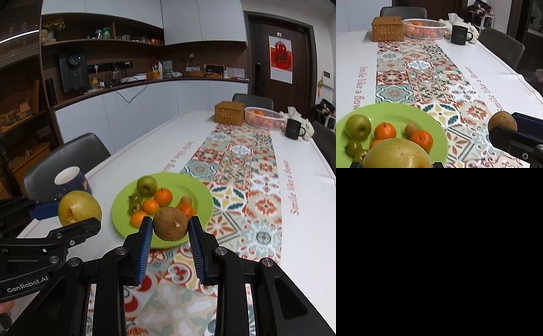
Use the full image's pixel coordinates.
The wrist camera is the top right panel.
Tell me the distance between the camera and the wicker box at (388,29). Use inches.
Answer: 33.3 inches
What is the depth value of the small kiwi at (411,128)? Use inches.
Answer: 12.7 inches
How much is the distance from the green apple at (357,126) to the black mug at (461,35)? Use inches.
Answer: 30.9 inches
